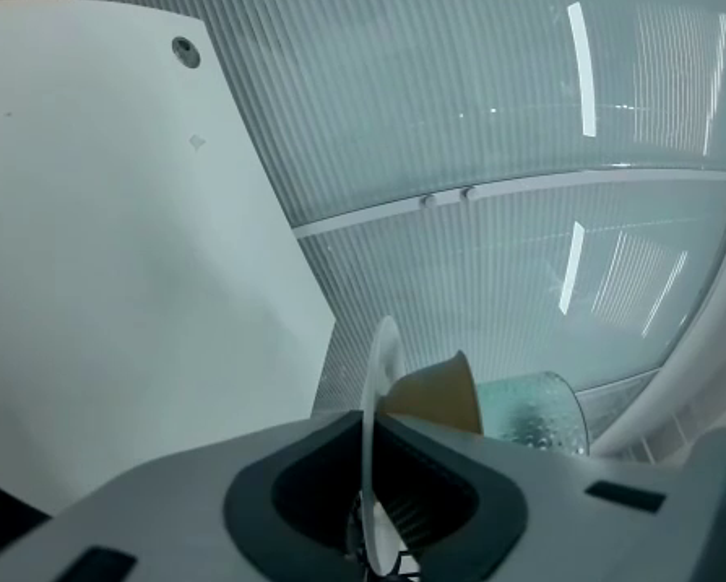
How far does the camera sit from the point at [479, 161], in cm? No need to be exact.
50 centimeters.
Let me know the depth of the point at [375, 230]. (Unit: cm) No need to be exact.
I'd say 63 centimeters.
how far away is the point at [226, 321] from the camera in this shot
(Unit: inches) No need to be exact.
It's about 13 inches away.
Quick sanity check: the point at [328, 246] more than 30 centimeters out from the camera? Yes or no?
yes
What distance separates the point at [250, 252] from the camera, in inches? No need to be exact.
Somewhere near 16 inches.
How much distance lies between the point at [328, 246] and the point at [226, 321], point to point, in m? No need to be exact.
roughly 0.39 meters
